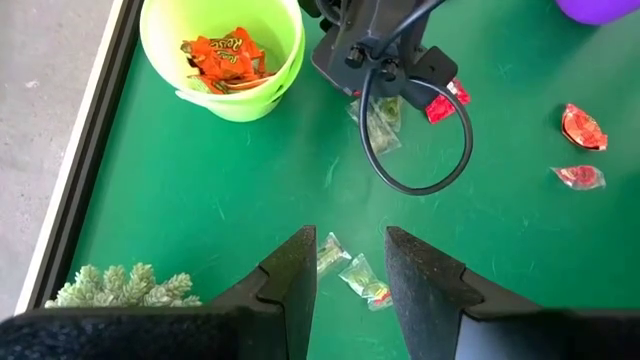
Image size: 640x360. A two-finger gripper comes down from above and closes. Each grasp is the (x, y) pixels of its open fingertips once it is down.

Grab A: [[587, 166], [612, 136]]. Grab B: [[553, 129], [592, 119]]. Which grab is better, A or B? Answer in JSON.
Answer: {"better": "B", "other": "slips"}

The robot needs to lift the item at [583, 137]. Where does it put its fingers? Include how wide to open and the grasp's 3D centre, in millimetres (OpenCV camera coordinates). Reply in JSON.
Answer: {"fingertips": [[573, 158], [579, 103]], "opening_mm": 80, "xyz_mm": [346, -72, 438]}

